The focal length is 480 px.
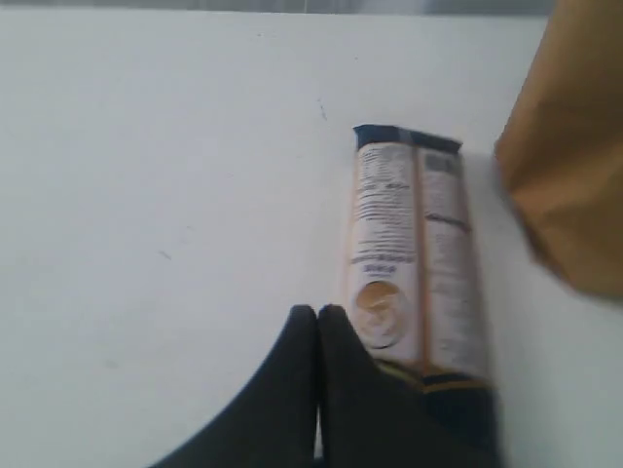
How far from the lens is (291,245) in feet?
1.09

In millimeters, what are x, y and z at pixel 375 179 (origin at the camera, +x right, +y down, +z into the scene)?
(49, -24, 359)

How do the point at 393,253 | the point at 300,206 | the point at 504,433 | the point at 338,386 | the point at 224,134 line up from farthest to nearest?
the point at 224,134 → the point at 300,206 → the point at 393,253 → the point at 504,433 → the point at 338,386

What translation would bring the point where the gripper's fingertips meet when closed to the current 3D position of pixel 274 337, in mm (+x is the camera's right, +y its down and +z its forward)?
(-22, 40, 157)

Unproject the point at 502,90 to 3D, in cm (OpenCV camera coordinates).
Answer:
(21.8, -13.8, 54.8)

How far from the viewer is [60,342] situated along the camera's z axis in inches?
10.14

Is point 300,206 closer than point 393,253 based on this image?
No

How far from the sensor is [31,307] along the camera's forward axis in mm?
271

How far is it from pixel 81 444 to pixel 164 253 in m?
0.12

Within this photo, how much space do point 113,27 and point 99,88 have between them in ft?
0.52

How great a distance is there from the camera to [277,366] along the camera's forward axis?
8.6 centimetres

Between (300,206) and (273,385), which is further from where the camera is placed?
(300,206)

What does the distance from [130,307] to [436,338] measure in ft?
0.57

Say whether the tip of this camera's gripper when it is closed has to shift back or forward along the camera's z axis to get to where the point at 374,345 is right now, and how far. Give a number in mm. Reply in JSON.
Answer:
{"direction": "forward", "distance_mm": 136}

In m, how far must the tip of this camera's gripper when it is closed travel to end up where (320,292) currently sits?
0.19

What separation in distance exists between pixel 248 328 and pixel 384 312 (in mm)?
79

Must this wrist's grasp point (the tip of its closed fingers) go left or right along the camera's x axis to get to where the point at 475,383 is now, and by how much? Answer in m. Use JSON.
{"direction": "right", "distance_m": 0.084}

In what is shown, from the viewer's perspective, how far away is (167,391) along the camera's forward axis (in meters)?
0.24

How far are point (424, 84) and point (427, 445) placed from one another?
1.712ft

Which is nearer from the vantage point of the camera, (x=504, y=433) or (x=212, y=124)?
(x=504, y=433)

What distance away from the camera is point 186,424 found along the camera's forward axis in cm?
23.4

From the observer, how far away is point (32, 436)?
0.726ft

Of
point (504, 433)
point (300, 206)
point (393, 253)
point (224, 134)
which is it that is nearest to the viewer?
point (504, 433)

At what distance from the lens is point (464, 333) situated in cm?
26.9

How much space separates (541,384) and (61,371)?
263mm

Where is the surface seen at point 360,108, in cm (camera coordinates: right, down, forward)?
(5.1, -10.5, 48.6)

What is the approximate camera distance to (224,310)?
286 mm
